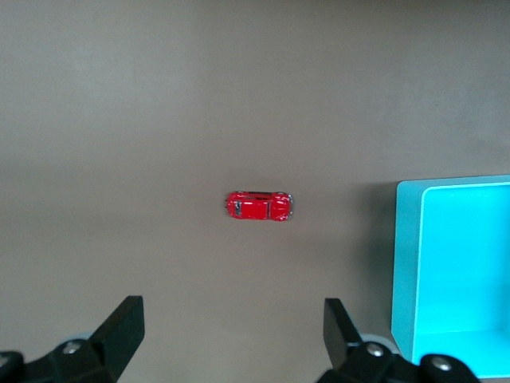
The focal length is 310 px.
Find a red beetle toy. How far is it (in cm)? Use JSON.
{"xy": [245, 205], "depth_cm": 50.4}
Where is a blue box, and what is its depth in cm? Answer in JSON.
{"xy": [452, 237], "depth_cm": 54.4}
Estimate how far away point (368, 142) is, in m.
0.512
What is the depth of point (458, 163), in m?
0.520
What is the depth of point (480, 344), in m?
0.552
